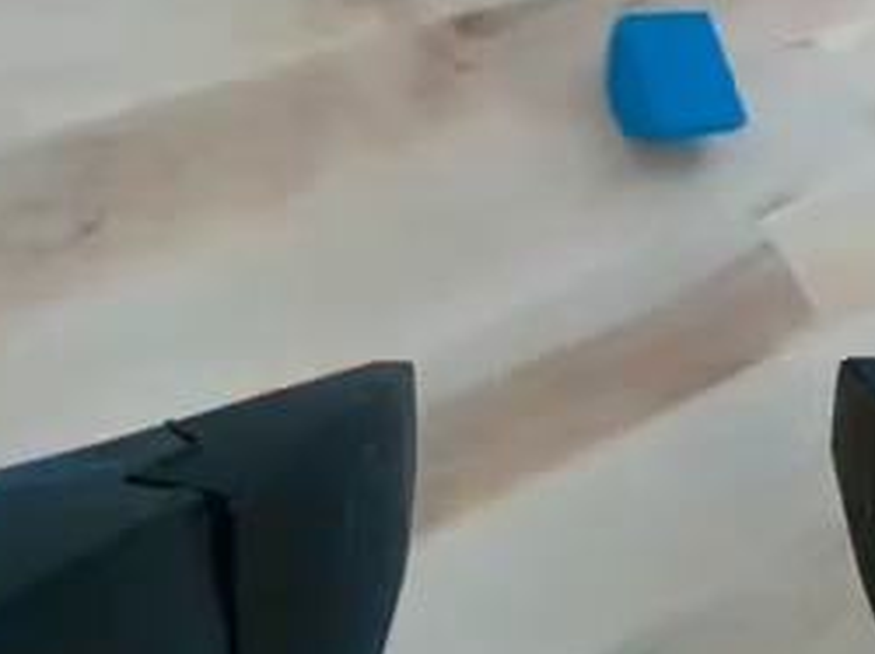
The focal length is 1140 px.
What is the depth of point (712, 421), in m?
0.303
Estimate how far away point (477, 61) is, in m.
0.336
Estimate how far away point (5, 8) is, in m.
0.297
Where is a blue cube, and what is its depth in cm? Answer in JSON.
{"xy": [677, 75], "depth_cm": 33.0}
